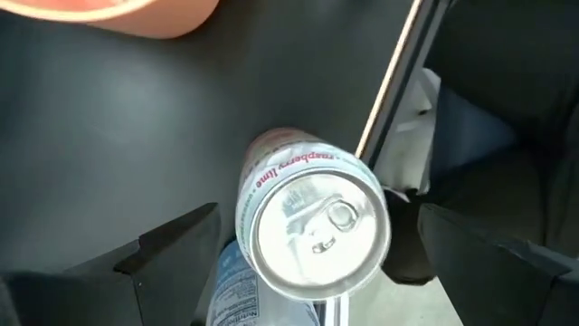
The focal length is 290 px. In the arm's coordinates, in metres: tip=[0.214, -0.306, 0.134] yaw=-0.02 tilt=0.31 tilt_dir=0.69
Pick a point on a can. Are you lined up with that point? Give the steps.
Can: pixel (312, 221)
Where the gripper would land: (319, 216)
Offset right in the image ≈ -0.006 m
Offset up in the image ≈ 0.002 m
Image right, in the arm's axes = (cos(yaw), sin(yaw)) = (cos(-0.02), sin(-0.02)) = (1.000, -0.020)
Image up, in the arm's axes = (-sin(yaw), cos(yaw)) = (0.020, 1.000)
Move = offset right × image right + offset up × image up = -0.006 × (1.000, -0.020) + 0.002 × (0.020, 1.000) = (-0.006, 0.002) m
New position = tip + move = (0.214, -0.306) + (-0.006, 0.002) = (0.208, -0.304) m
Distance to move = √((-0.006)² + 0.002²) = 0.006 m
Lined up (within 0.02 m)? 0.006 < 0.02, so yes
